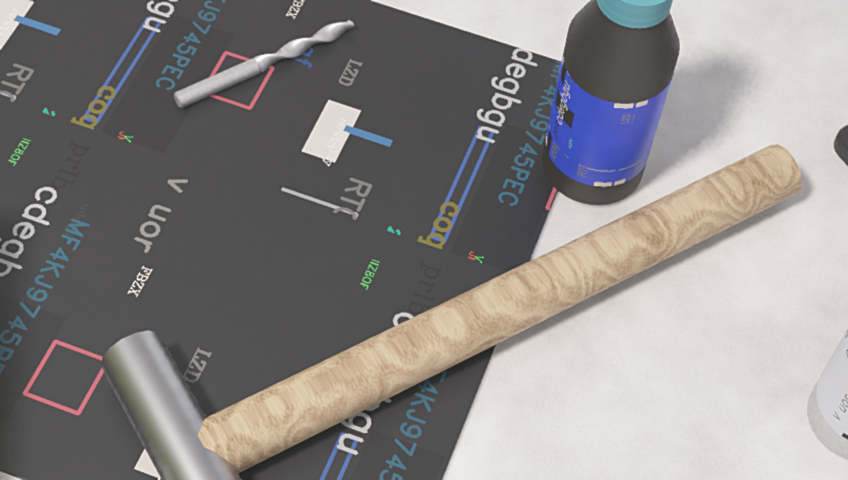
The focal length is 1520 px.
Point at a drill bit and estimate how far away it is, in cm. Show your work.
Pixel: (256, 65)
Edge pixels: (176, 101), (352, 23)
Span in pixels = sqrt((352 - 176)^2 + (101 - 23)^2) = 193 px
True span ≈ 9.4 cm
Distance = focal length * true span / span in pixels = 1520 * 9.4 / 193 = 74.0 cm
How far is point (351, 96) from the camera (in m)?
0.714
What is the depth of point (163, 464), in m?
0.584
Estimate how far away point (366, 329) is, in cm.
64.6
